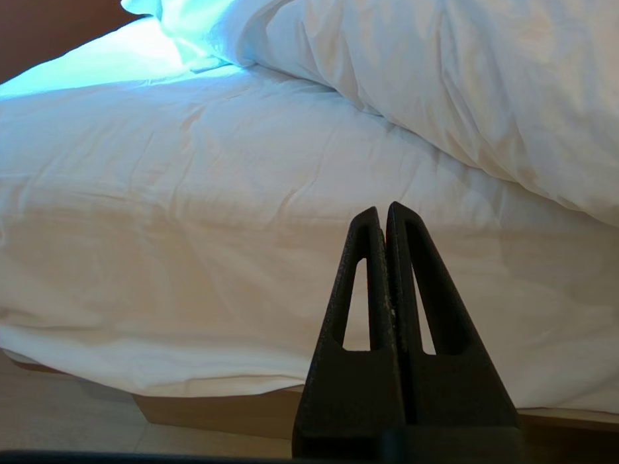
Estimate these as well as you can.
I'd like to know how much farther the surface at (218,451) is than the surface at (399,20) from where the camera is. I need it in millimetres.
about 389 mm

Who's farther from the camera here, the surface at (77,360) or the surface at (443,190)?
the surface at (77,360)

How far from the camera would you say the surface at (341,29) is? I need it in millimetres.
about 419 mm

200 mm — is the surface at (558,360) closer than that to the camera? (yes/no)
no

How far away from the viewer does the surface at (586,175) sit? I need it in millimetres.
about 258 mm

